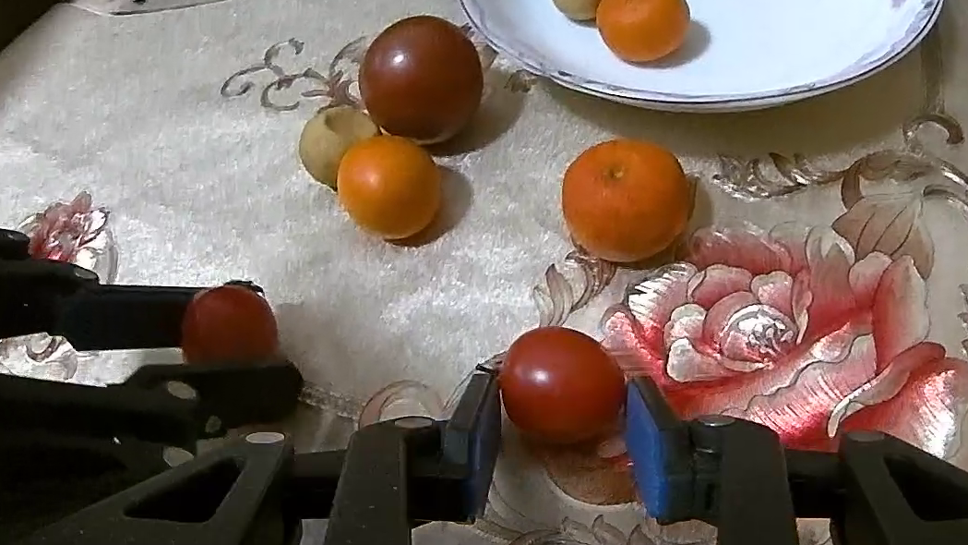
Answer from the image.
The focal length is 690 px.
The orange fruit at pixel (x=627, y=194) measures 3.4 centimeters across.
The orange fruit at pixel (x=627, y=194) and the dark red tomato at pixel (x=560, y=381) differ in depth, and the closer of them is the dark red tomato.
